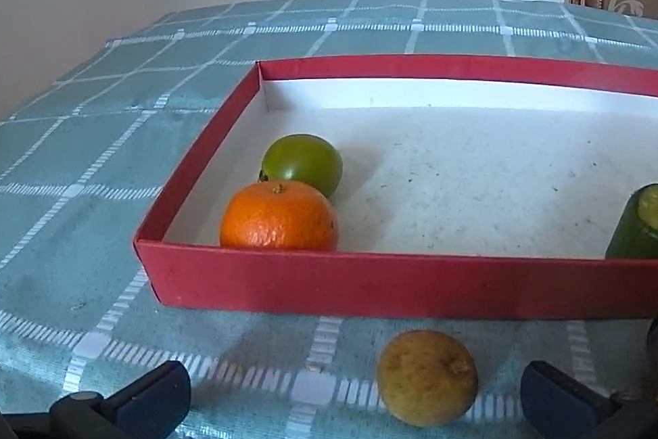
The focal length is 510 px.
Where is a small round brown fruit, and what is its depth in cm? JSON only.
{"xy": [426, 378], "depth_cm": 13.6}
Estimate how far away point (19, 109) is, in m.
0.40
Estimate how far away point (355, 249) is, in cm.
21.0
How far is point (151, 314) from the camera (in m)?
0.19
